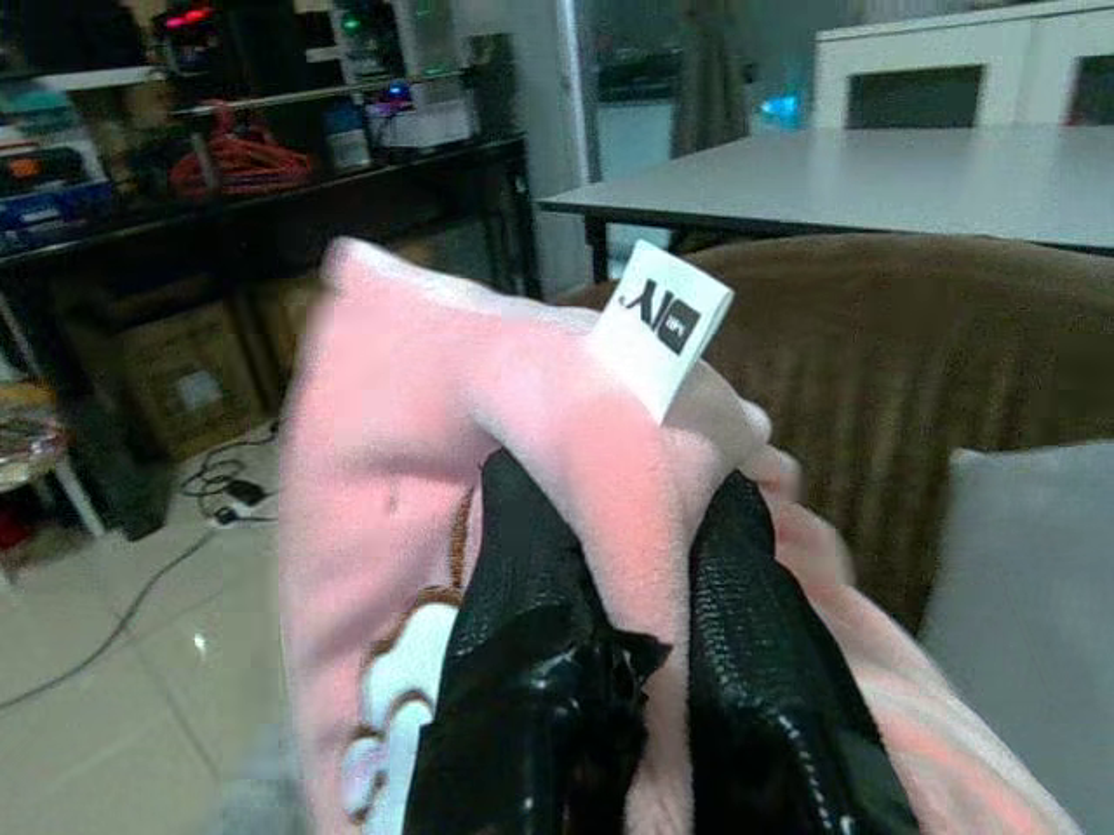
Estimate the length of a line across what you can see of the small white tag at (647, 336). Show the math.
Actual span ~ 1.3 cm
Edges: (622, 381), (689, 265)
Span in pixels = sqrt((689 - 622)**2 + (381 - 265)**2) = 134 px
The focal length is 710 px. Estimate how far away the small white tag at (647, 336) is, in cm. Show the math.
Depth = focal length * actual span / span in pixels = 710 * 1.3 / 134 = 6.9 cm
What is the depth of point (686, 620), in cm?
6.2
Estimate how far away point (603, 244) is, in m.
1.10
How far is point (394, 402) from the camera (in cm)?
11.8
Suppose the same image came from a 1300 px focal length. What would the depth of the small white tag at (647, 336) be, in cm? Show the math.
Depth = focal length * actual span / span in pixels = 1300 * 1.3 / 134 = 12.6 cm
